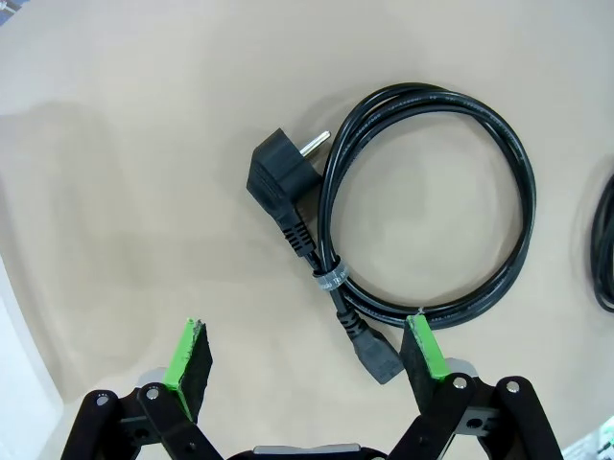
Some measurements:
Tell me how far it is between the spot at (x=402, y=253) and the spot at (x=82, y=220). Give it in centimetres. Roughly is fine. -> 22 cm
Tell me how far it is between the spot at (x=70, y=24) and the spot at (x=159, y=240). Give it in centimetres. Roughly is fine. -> 18 cm
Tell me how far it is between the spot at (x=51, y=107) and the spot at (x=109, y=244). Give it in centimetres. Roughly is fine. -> 11 cm
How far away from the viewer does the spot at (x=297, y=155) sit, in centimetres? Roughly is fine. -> 17 cm
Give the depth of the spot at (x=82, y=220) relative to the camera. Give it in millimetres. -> 209 mm
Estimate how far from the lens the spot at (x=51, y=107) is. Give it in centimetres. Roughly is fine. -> 19 cm
